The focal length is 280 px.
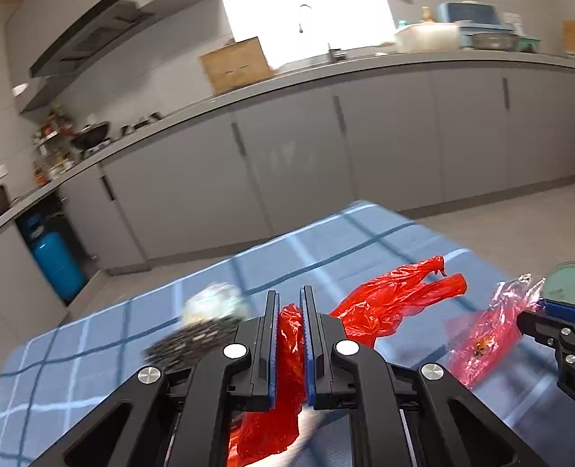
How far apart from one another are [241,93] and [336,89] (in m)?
0.381

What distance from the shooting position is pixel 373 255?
38.0 cm

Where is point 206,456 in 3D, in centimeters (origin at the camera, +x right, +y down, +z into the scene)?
(-1.6, 4.5, 4.1)

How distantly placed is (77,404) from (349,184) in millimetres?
1189

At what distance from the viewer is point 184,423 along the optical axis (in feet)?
0.162

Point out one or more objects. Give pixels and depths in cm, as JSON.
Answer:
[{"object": "blue checked tablecloth", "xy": [109, 337], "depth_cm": 36.4}, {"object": "red plastic bag", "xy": [397, 297], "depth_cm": 13.5}, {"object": "blue gas cylinder", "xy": [55, 256], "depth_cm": 129.8}]

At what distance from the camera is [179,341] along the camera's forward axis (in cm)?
22.4

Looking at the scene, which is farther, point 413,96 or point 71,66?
point 71,66

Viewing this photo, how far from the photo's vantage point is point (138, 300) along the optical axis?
431mm

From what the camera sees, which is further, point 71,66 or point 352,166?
point 71,66

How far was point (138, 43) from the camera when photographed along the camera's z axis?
1.349m

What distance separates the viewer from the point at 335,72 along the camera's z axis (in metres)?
0.939

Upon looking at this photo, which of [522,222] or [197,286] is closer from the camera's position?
[197,286]

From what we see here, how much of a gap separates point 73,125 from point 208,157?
158.9 centimetres

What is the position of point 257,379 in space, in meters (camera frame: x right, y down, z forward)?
(-0.008, 0.041, 0.070)

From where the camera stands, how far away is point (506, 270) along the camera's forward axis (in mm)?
813

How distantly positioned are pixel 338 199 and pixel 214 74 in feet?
3.158

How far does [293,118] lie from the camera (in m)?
1.061
